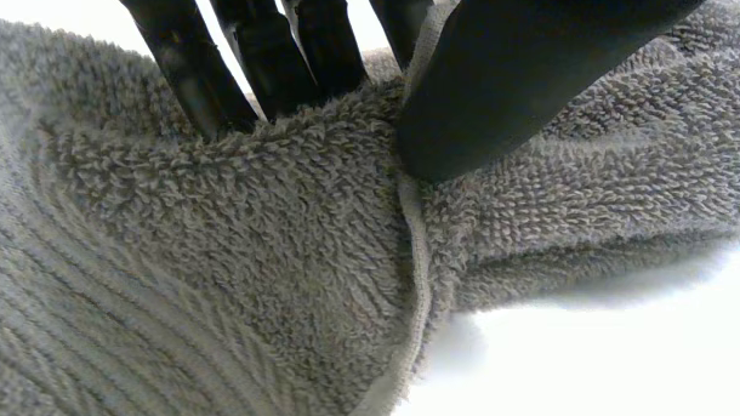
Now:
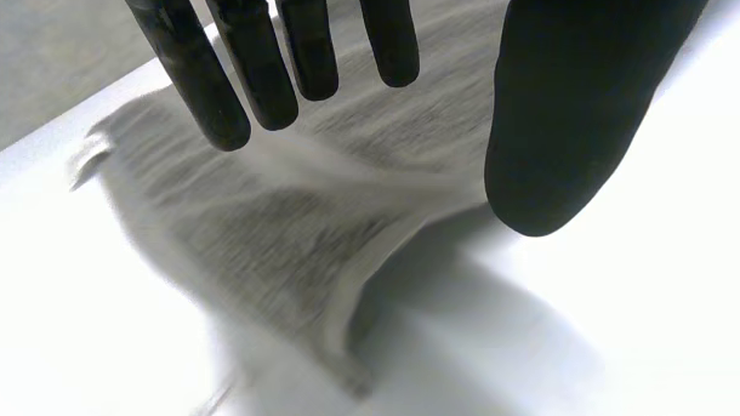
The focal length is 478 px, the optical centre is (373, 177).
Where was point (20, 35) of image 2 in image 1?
out of view
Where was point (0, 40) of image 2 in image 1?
out of view
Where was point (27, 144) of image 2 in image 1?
out of view
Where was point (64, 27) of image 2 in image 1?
out of view
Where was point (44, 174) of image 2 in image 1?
out of view
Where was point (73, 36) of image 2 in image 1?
out of view
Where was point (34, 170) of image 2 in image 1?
out of view
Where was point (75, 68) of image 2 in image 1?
out of view
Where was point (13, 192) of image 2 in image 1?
out of view
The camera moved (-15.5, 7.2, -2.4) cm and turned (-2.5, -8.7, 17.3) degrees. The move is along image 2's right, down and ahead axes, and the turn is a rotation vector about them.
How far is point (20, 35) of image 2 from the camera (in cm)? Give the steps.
In image 1: out of view, so can't triangulate
Depth ≈ 55.0 cm
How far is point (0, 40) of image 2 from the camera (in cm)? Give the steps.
In image 1: out of view, so can't triangulate
Depth ≈ 54.2 cm
